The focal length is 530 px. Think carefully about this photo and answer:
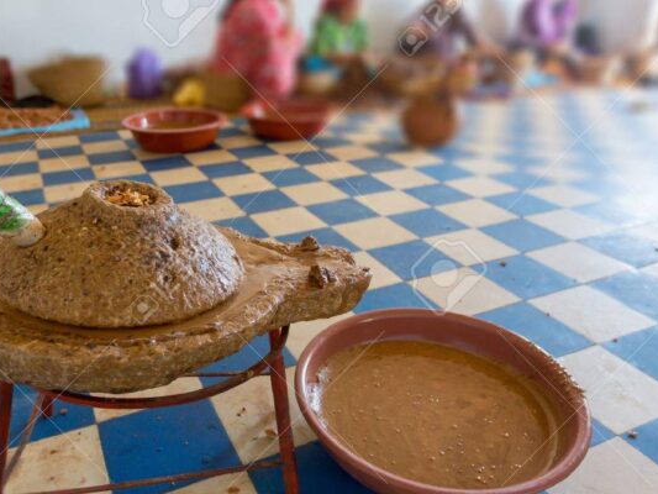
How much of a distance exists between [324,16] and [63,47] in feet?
8.64

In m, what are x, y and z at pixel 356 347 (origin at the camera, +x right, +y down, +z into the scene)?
(0.07, 0.26, 1.40)

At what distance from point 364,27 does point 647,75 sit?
0.81m

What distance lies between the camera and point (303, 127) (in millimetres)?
3751

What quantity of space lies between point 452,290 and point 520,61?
3.09 feet

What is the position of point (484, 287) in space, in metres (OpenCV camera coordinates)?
(0.63, 0.16, 2.17)

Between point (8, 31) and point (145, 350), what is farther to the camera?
point (8, 31)

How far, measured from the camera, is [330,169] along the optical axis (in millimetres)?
3364

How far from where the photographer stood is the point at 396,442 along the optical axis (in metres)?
1.16

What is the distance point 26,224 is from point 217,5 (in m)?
2.07

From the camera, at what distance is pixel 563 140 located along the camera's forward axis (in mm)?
2060

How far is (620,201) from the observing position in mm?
3060

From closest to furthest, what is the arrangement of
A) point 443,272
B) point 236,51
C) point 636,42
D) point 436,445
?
point 436,445, point 636,42, point 443,272, point 236,51

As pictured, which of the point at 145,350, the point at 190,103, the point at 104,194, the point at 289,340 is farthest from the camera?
the point at 190,103

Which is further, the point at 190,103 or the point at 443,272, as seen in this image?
the point at 190,103

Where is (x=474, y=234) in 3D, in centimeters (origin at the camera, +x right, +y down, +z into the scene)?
(71, -6, 263)

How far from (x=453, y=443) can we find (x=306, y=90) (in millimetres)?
1385

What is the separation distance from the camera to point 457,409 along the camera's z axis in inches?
48.9

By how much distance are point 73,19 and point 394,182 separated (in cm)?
212

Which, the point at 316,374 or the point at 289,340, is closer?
the point at 316,374

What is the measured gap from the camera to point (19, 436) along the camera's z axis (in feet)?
4.43

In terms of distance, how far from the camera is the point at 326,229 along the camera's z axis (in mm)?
2566

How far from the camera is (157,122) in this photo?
3721 mm
